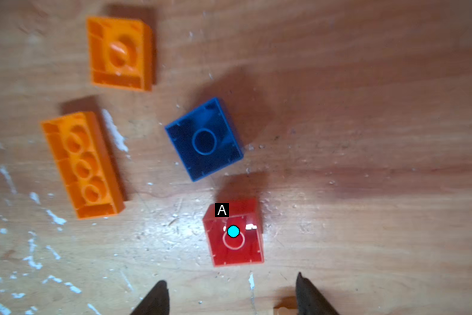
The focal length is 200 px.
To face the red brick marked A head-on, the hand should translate 0.000 metres left and 0.002 metres up.
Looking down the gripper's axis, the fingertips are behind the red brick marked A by 0.036 metres.
